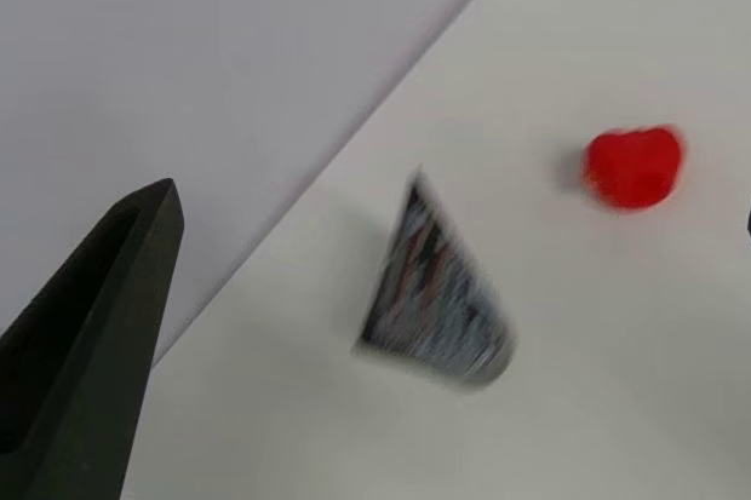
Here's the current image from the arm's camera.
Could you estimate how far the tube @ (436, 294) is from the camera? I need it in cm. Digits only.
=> 33
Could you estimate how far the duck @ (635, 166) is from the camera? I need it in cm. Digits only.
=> 40
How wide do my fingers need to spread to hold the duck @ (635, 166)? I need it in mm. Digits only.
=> 52
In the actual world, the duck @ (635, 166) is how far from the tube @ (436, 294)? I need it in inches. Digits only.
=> 5
